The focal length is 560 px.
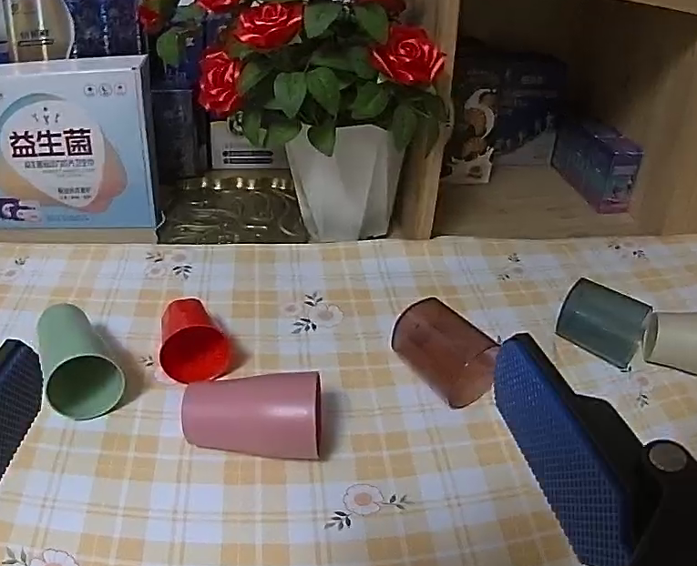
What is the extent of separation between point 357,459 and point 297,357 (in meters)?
0.131

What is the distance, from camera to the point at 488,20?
2.960ft

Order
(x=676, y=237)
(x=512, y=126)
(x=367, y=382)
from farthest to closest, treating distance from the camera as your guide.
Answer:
(x=512, y=126) → (x=676, y=237) → (x=367, y=382)

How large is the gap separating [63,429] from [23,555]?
130 millimetres

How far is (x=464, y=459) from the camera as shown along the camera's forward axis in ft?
1.504

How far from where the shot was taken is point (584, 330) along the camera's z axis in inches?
21.85

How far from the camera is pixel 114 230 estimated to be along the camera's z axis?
0.735 meters

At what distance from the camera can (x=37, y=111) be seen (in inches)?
24.43

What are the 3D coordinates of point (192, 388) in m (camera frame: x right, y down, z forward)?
(-0.120, 0.086, 0.429)

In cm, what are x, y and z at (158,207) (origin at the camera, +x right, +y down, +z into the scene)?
(-27.1, -10.5, 76.2)

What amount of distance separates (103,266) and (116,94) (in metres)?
0.219

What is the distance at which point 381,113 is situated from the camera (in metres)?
0.589

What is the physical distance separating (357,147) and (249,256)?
0.185 meters

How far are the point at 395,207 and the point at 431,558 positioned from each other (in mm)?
500

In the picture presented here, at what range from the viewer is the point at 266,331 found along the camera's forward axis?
1.870 feet

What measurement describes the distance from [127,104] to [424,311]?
1.460 feet

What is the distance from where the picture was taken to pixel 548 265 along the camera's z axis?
2.323 ft

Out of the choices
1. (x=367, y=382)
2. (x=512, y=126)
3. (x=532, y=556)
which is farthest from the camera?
(x=512, y=126)

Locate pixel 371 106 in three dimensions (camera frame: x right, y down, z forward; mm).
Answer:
(26, -181, 562)

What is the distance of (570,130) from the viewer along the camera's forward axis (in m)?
0.937

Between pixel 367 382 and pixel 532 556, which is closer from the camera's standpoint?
pixel 532 556

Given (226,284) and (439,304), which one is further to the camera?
(226,284)

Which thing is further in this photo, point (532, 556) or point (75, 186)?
point (75, 186)
